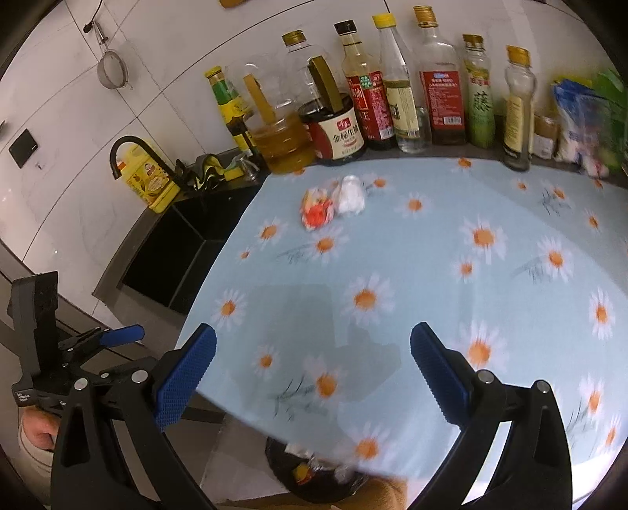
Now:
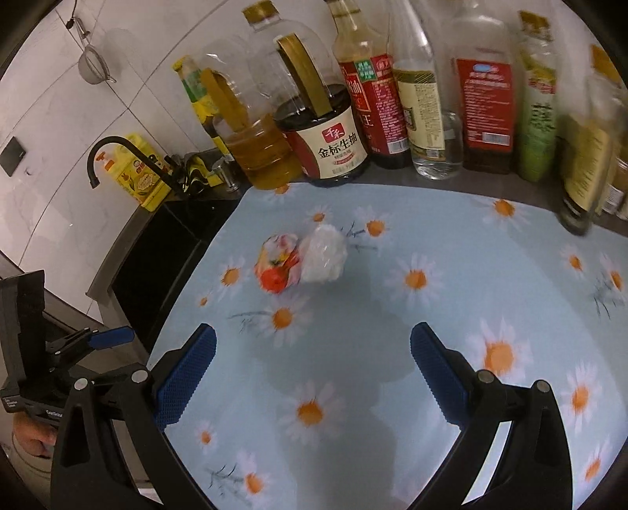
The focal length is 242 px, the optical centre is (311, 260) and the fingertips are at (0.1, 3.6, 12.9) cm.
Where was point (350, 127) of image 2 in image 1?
[354, 121]
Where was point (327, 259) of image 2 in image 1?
[356, 195]
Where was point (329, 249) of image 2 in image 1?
[356, 189]
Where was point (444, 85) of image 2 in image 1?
[415, 89]
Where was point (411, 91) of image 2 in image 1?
[396, 94]
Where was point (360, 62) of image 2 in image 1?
[362, 76]
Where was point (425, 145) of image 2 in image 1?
[406, 128]
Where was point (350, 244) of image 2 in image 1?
[366, 192]
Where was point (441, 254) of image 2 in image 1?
[428, 190]
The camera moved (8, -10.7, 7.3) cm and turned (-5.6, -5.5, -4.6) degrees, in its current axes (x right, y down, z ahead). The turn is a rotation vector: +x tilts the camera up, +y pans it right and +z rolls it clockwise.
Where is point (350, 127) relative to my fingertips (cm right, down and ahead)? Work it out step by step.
Same point in image 1: (354, 121)
Lens distortion: too large to triangulate
Estimated depth ≈ 25.1 cm
Right of the camera ≈ 4.6 cm
Down from the camera ≈ -15.7 cm
From the fingertips = (right, down, depth) - fingertips = (4.6, -15.7, 25.1) - (0.1, 3.6, 12.9) = (4.5, -19.3, 12.2) cm
Between the fingers? no
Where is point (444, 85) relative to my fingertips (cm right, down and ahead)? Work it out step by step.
Same point in image 1: (415, 89)
Lens distortion: too large to triangulate
Estimated depth ≈ 16.0 cm
Right of the camera ≈ 12.9 cm
Down from the camera ≈ -16.9 cm
From the fingertips = (right, down, depth) - fingertips = (12.9, -16.9, 16.0) - (0.1, 3.6, 12.9) = (12.8, -20.5, 3.1) cm
Between the fingers? no
